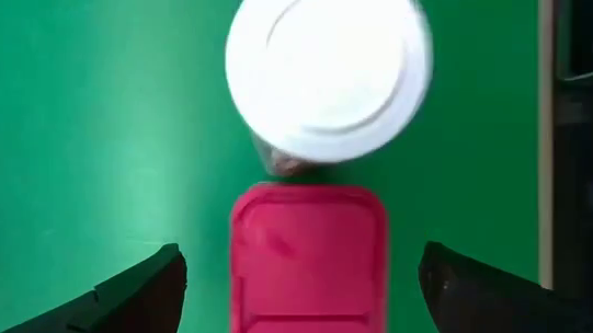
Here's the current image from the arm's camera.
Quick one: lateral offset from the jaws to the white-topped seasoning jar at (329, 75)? 0.4 cm to the right
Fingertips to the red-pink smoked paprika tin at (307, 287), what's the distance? approx. 0.8 cm
